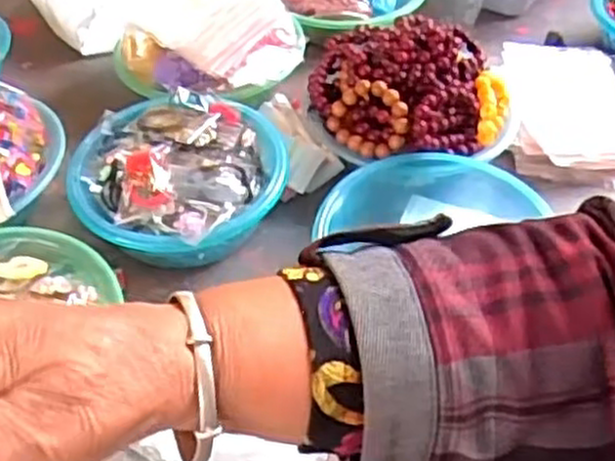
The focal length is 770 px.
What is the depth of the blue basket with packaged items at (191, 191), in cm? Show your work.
Opposite edges: (65, 179), (289, 177)
Physical span: about 23.5 cm
Apparent span = sqrt((289 - 65)^2 + (179 - 177)^2) = 224 px
Distance from the camera = focal length * physical span / apparent span = 770 * 23.5 / 224 = 80.8 cm
